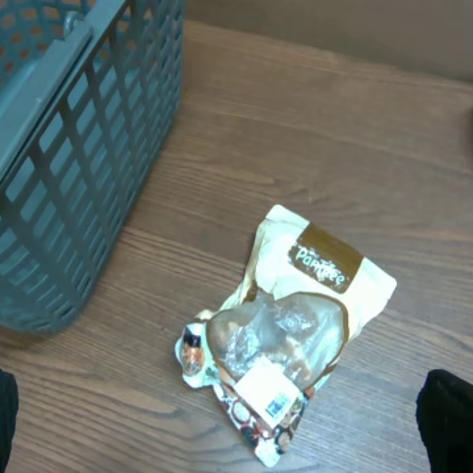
Question: What side-to-side motion aligns the claw with the packet at (256, 348)?
Answer: Should be 0.039 m to the right.

Question: Along the tool's pointing axis, how far past the tip is the packet at (256, 348)?
Answer: Close to 0.232 m.

